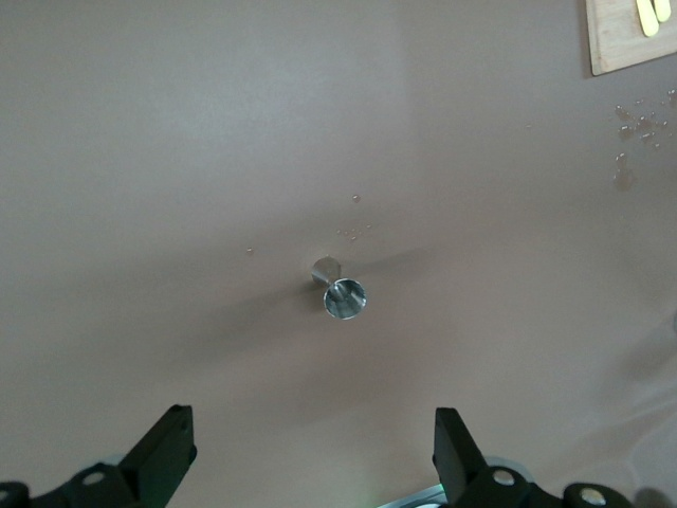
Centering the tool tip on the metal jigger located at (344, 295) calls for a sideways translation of 0.012 m right.
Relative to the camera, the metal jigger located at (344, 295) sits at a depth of 0.474 m.
